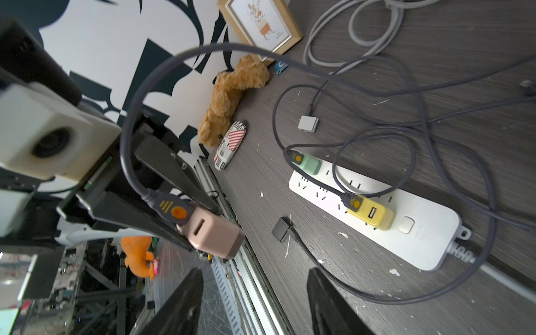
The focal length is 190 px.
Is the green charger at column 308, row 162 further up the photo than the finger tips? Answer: Yes.
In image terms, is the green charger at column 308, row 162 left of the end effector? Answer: no
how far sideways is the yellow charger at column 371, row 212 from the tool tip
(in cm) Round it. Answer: From here, 13 cm right.
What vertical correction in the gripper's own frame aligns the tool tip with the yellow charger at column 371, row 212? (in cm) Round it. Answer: You'd move 5 cm down.
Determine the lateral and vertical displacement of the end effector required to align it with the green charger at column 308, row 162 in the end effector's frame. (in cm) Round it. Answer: It's 8 cm right and 4 cm down.
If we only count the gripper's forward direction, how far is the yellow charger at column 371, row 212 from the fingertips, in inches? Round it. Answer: 5 in or so.
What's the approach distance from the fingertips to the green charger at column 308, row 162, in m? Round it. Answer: Approximately 0.22 m.
